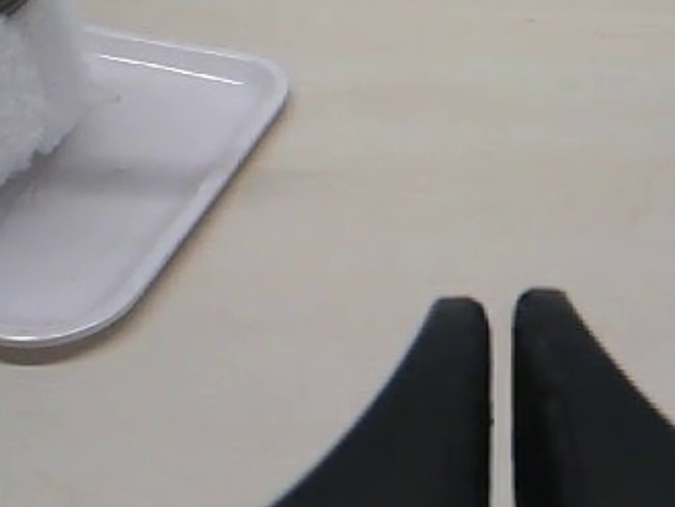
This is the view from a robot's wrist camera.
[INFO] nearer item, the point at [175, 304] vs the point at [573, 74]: The point at [175, 304]
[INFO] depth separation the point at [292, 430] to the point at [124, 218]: 8.0 cm
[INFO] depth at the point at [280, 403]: 34.6 cm
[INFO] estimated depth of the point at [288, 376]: 35.4 cm
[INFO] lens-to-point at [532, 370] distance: 9.8 cm
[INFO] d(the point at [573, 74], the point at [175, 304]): 23.2 cm
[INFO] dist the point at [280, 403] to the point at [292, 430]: 1.2 cm
